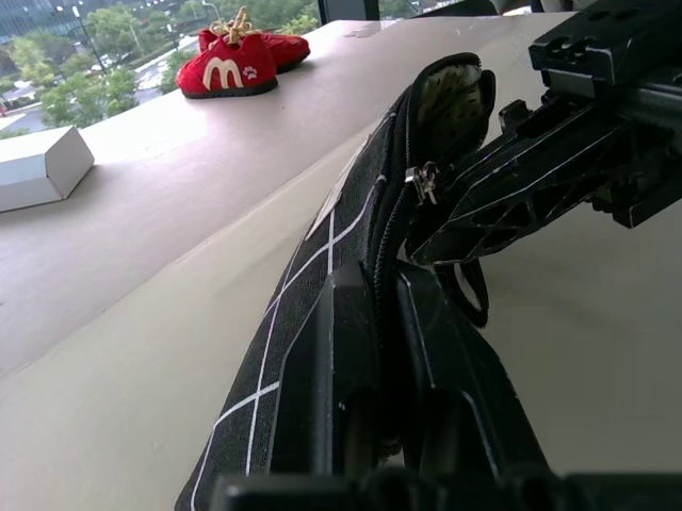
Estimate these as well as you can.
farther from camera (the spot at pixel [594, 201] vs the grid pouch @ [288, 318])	spot at pixel [594, 201]
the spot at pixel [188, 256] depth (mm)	264
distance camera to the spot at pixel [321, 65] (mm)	546
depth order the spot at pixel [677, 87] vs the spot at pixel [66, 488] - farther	spot at pixel [66, 488]
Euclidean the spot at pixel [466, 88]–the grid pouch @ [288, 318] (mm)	103
